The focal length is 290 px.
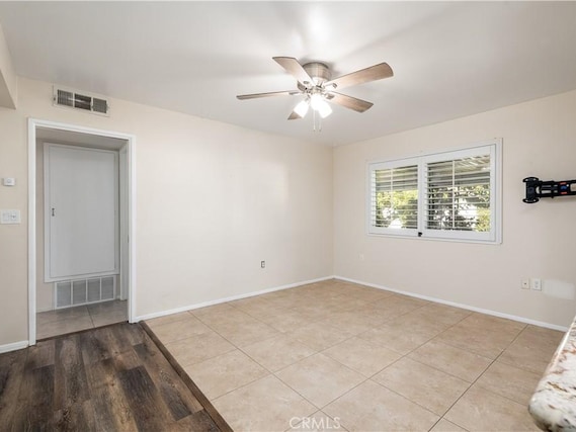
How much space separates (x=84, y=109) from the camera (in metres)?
3.04

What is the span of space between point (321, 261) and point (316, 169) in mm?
1674

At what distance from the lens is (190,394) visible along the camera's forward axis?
2086 millimetres

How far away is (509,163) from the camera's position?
337 centimetres

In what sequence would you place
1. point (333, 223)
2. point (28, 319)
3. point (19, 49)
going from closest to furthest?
point (19, 49) → point (28, 319) → point (333, 223)

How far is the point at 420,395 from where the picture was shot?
203cm

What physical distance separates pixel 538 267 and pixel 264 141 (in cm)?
381

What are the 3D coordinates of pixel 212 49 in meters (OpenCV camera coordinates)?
(-0.59, -1.30, 2.27)

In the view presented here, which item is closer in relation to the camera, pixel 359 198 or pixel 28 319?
pixel 28 319

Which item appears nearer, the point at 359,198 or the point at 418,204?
the point at 418,204

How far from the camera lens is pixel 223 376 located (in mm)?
2273

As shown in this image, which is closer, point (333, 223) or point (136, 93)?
point (136, 93)

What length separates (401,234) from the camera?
14.6 ft

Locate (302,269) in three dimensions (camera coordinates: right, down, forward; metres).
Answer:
(0.25, 0.92, 5.02)

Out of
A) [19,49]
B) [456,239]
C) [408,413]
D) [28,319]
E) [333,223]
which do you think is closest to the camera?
[408,413]

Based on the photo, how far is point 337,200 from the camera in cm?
545

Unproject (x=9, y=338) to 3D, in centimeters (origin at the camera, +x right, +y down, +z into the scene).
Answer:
(-255, 112, 271)

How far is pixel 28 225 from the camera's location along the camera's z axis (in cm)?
278

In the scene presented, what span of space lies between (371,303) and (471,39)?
10.2ft

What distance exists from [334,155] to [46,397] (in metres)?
4.93

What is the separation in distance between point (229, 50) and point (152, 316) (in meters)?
2.98

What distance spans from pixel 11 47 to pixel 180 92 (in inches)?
50.4

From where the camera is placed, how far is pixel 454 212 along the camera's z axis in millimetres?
3862
